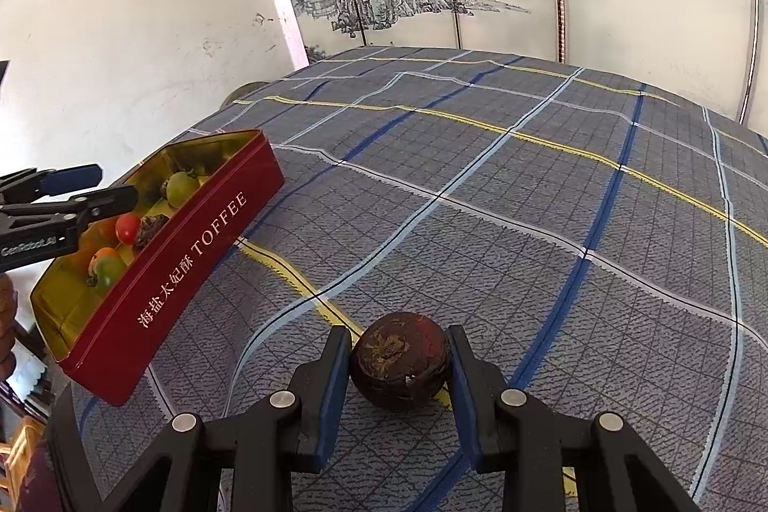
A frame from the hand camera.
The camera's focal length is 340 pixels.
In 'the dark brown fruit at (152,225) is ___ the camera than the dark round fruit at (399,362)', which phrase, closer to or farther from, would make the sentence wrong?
Closer to
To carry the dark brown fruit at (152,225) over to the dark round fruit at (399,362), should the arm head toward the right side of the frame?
Yes
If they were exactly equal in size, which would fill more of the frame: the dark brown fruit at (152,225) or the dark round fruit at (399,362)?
The dark round fruit
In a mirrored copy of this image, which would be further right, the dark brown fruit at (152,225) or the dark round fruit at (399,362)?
The dark brown fruit
